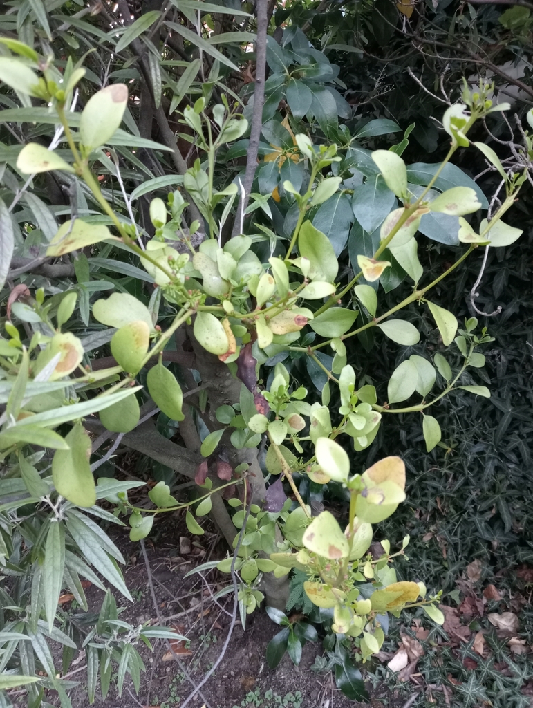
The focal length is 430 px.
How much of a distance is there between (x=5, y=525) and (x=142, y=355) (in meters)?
0.41

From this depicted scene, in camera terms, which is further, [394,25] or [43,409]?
[394,25]

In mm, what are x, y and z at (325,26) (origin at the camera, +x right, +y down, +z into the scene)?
(129, -717, 937)

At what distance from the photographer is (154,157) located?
0.64 metres

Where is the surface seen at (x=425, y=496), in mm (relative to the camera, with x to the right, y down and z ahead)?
(403, 362, 1084)

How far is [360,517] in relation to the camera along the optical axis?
0.85 feet

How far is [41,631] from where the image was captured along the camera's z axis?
2.02 feet

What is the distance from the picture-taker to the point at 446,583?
41.1 inches

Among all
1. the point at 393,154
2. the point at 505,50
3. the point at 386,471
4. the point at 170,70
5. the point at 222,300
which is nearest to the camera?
the point at 386,471

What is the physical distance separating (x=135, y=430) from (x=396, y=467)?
637 millimetres

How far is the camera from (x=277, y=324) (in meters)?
0.39

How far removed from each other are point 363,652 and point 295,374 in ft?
2.10

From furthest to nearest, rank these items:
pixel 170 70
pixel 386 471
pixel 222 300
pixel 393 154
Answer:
pixel 170 70 → pixel 222 300 → pixel 393 154 → pixel 386 471

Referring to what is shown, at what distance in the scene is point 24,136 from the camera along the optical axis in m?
0.51

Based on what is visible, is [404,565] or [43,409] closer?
[43,409]

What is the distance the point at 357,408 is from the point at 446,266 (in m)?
0.73

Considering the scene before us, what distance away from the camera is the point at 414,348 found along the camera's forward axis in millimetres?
1043

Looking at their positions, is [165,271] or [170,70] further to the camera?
[170,70]

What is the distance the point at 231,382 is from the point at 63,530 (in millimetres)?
276

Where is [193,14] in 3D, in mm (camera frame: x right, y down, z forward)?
(-85, -398, 501)

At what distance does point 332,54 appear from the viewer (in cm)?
108

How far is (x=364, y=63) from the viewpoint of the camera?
106 centimetres

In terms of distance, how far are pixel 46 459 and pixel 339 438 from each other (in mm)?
714
